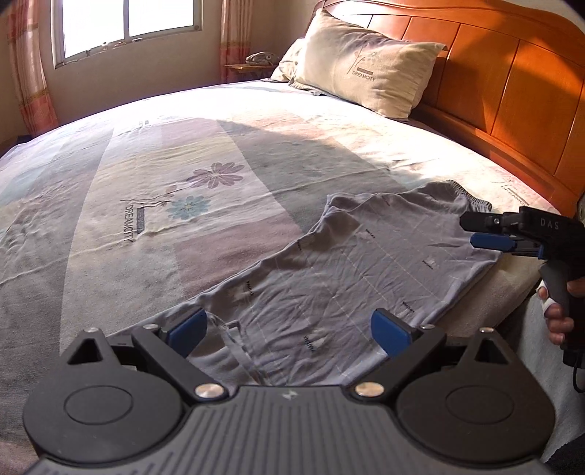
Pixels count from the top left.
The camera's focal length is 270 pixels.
Estimate the camera's range to the spot at pixel <508, 131>. A rough figure will do.
591 mm from the camera.
which of the spot at pixel <240, 357> and the spot at pixel <342, 248> does the camera see from farther away
The more distant is the spot at pixel <342, 248>.
closer one? the spot at pixel <411, 83> / the spot at pixel <214, 156>
It's the spot at pixel <214, 156>.
Is the spot at pixel <113, 353> nearer to the point the photo was taken from than the spot at pixel <237, 130>?
Yes
Estimate the real-world distance between the spot at pixel <113, 353> and the spot at pixel <411, 83>. A rough figure will do.
1027 mm or so.
